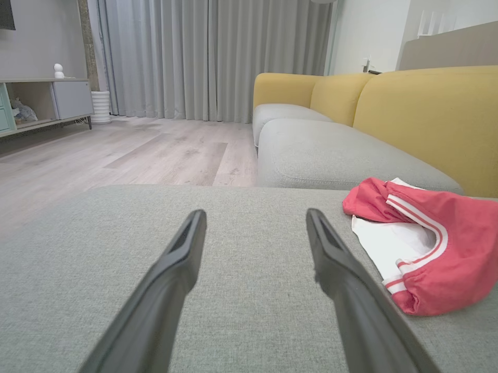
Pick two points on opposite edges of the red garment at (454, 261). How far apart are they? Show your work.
Physical size ≈ 14.1 cm
Edges: (415, 188), (476, 302)
Size in pixels = √((476 − 415)² + (302 − 188)²) = 129 px
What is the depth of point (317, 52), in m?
3.34
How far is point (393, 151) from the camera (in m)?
0.95
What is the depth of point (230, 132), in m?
2.89
